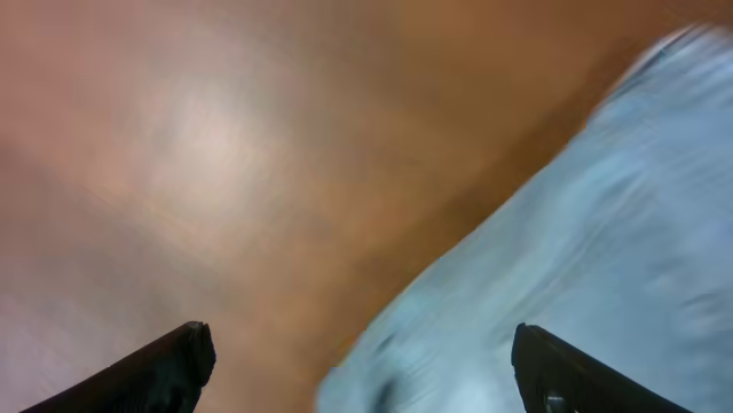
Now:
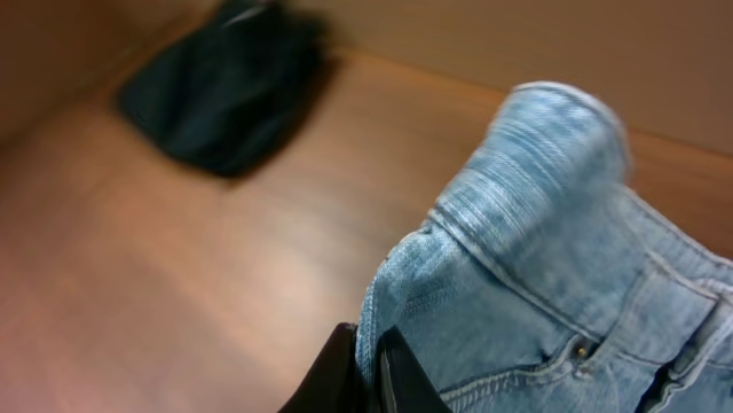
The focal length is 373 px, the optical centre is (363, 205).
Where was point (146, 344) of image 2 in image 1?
out of view
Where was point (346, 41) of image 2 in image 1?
out of view
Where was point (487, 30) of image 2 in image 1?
out of view
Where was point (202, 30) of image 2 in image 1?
out of view
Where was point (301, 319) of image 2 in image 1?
[124, 120]
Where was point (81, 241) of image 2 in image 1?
out of view
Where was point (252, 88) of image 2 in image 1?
out of view
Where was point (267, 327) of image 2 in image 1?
[78, 134]
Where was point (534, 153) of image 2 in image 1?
out of view
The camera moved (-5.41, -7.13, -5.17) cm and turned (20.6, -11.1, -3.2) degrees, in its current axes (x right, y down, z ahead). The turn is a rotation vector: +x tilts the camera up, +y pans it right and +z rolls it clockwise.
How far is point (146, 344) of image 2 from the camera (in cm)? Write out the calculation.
Same point in image 1: out of view, so can't triangulate
Depth: about 35.6 cm
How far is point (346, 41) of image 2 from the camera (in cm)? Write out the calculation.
Same point in image 1: out of view, so can't triangulate
Depth: about 52.4 cm
